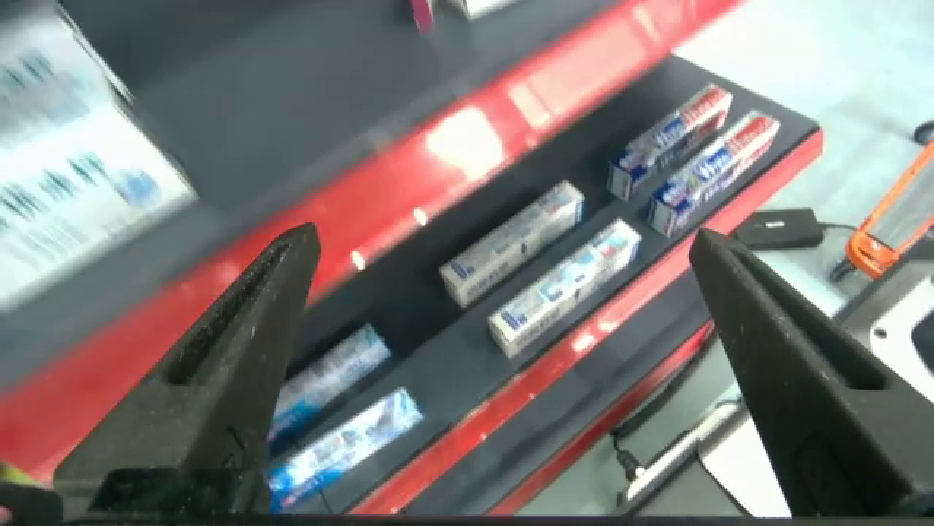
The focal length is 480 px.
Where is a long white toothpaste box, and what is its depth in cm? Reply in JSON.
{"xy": [601, 257], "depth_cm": 60.5}
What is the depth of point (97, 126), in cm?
18.5
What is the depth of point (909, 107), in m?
1.42
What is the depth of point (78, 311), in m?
0.20
